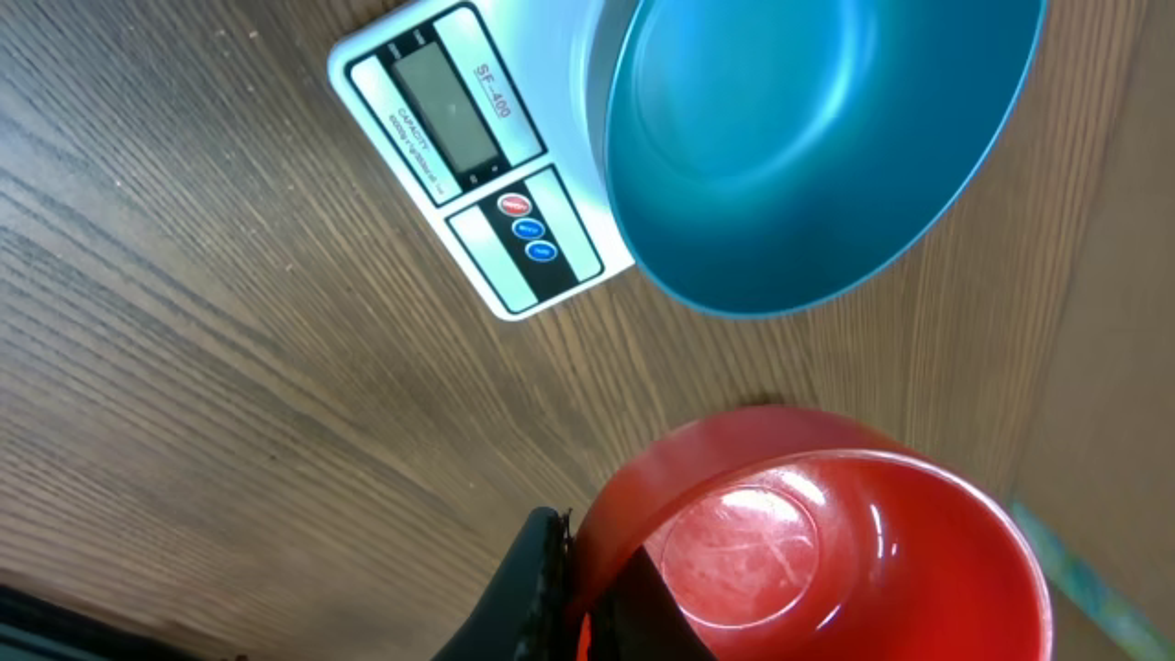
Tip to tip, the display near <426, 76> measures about 48 mm.
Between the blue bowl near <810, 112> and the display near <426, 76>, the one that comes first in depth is the display.
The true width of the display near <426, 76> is 20 mm.
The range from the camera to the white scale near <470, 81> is 234 mm.
